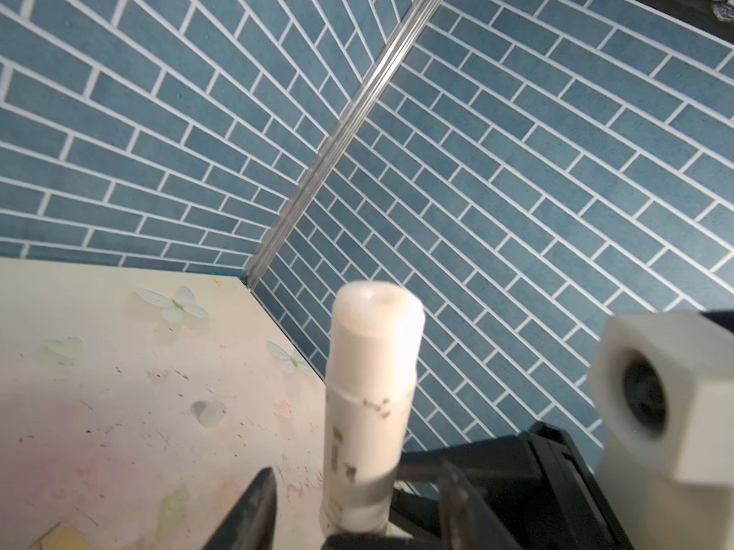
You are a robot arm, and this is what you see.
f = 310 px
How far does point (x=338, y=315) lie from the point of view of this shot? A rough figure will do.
7 cm
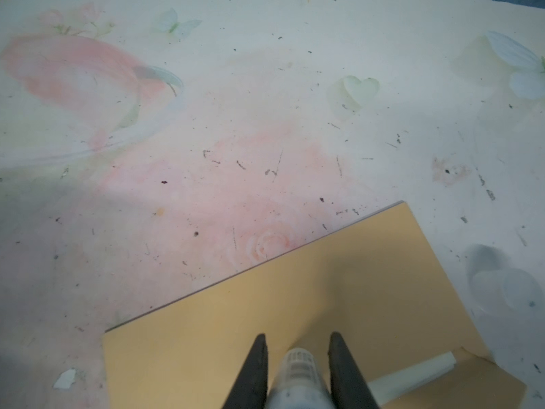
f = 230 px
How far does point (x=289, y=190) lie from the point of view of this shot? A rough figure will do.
18 cm
